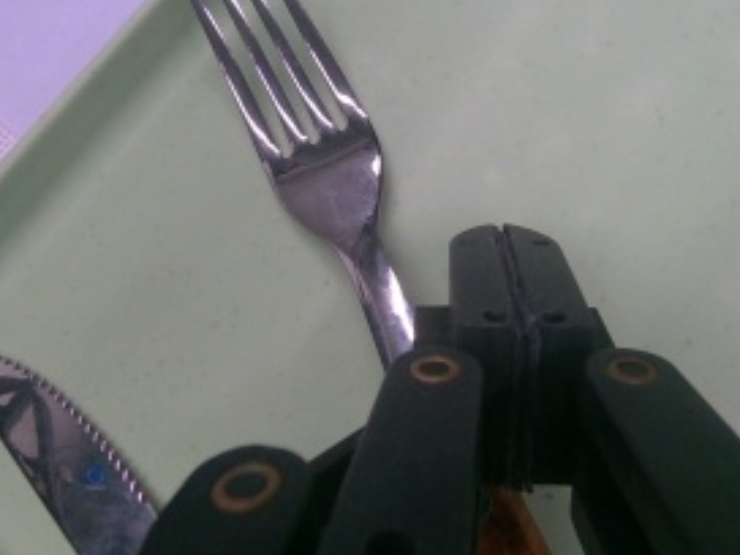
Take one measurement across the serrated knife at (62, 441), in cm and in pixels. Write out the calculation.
Actual size ≈ 1.5 cm
Edges: (21, 470), (91, 423)
Size in the image = √((91 − 21)² + (470 − 423)²) = 84 px
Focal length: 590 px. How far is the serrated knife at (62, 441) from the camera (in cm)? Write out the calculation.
Distance from the camera = focal length × actual size / size in the image = 590 × 1.5 / 84 = 10.5 cm
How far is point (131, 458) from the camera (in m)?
0.112
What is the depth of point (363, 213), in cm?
12.0
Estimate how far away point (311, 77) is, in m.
0.130
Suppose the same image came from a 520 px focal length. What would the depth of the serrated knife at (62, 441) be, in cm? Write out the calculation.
Distance from the camera = focal length × actual size / size in the image = 520 × 1.5 / 84 = 9.3 cm
